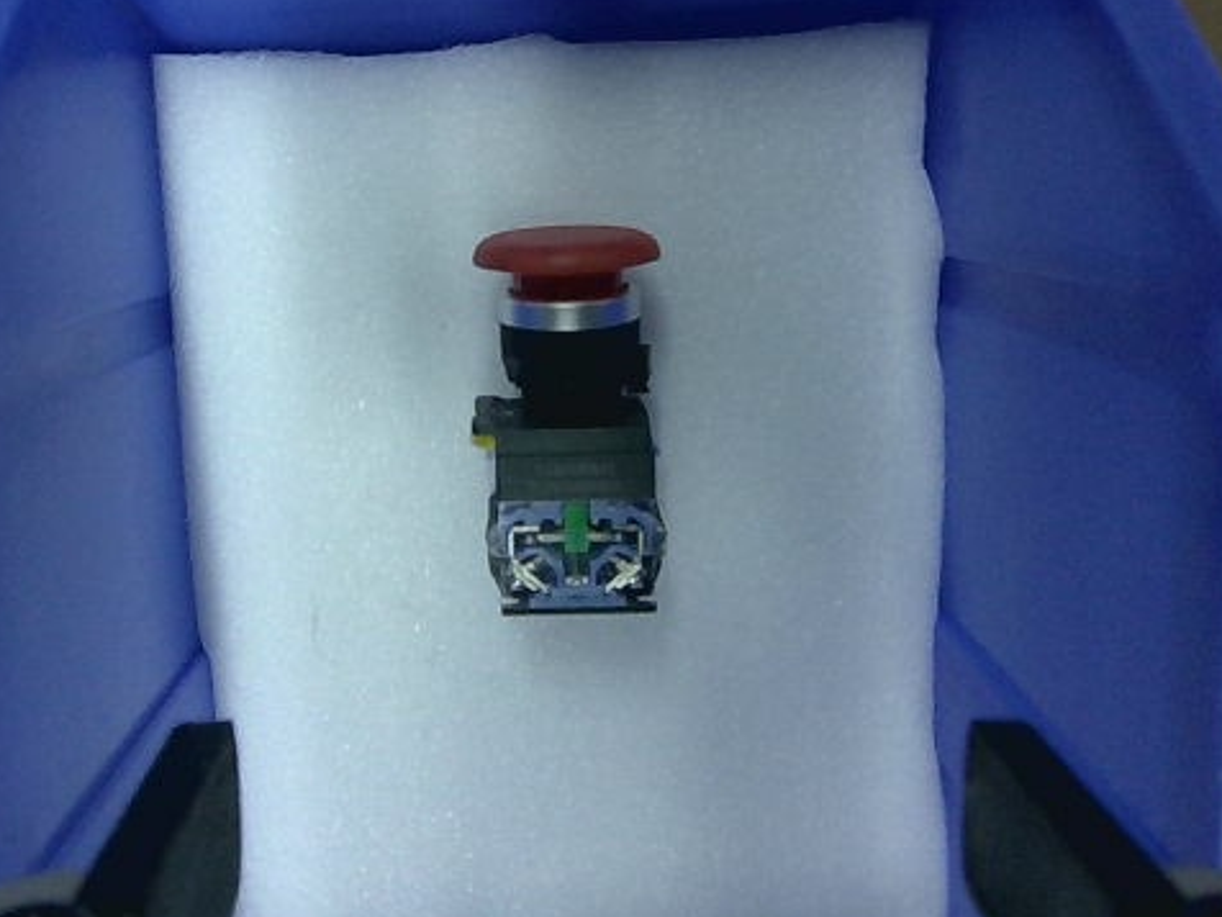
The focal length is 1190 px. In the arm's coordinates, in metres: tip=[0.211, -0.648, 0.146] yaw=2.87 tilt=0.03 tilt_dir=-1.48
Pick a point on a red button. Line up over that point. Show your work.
Red button: at (573, 260)
Spot straight below the gripper: (589, 567)
Gap right in the picture ≈ -0.002 m
Gap up in the picture ≈ 0.063 m
Picture right, in the arm's axes = (cos(yaw), sin(yaw)) = (cos(2.87), sin(2.87)) = (-0.963, 0.268)
Picture up, in the arm's axes = (-sin(yaw), cos(yaw)) = (-0.268, -0.963)
Move = gap right × picture right + gap up × picture up = -0.002 × (-0.963, 0.268) + 0.063 × (-0.268, -0.963) = (-0.015, -0.061) m
New position = tip + move = (0.211, -0.648) + (-0.015, -0.061) = (0.196, -0.709) m
Length of the move = √((-0.015)² + (-0.061)²) = 0.063 m
Lined up to begin with (within 0.02 m)? 0.063 ≥ 0.02, so no
